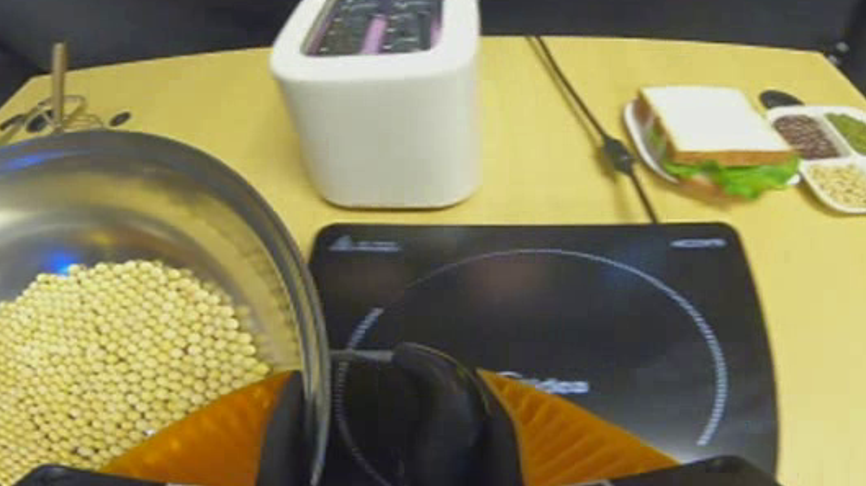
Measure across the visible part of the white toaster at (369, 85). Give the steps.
Actual size ≈ 11.3 cm
Edges: (277, 85), (478, 85)
Size in pixels = 478 − 277 = 201 px
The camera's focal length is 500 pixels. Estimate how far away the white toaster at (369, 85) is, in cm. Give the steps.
Depth = focal length × actual size ÷ size in pixels = 500 × 11.3 ÷ 201 = 28.1 cm
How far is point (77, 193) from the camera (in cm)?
20.9
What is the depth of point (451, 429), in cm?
10.7
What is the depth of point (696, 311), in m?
0.23
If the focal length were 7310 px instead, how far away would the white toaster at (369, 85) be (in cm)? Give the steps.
Depth = focal length × actual size ÷ size in pixels = 7310 × 11.3 ÷ 201 = 411.0 cm
